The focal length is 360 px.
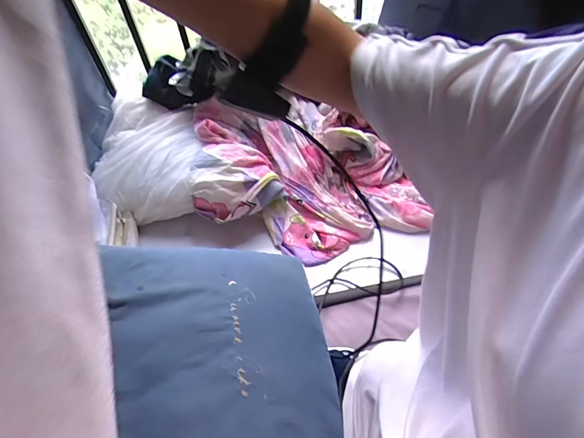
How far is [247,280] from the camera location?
0.456 m

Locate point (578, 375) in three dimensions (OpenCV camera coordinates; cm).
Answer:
(14.8, 8.1, 18.5)

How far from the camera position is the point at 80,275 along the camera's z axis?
18.8 cm

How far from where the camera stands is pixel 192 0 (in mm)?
293

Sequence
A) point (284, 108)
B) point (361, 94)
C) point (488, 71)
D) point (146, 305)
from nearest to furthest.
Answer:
point (488, 71)
point (361, 94)
point (284, 108)
point (146, 305)

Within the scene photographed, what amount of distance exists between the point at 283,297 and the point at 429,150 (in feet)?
0.840

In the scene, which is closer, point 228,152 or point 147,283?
point 147,283

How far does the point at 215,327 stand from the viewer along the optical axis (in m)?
0.401

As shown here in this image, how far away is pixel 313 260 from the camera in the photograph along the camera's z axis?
65.5 centimetres

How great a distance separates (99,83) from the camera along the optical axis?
2.718ft

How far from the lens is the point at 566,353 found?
0.636 ft

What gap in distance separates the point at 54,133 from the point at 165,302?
24.6cm

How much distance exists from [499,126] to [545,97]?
34 millimetres

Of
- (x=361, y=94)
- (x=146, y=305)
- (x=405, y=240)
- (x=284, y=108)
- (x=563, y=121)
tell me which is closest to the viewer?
(x=563, y=121)

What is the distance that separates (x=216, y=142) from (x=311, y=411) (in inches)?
21.29

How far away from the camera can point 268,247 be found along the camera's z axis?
0.687 m

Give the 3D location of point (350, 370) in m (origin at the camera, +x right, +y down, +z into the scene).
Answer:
(0.077, 0.199, 0.468)

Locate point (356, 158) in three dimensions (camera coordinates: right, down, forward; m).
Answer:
(0.133, -0.126, 0.741)

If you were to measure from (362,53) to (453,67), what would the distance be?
0.093 metres

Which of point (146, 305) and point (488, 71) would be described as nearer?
point (488, 71)

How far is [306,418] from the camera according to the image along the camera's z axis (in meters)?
0.366

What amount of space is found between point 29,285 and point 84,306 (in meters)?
0.028

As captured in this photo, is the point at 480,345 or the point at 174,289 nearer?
the point at 480,345
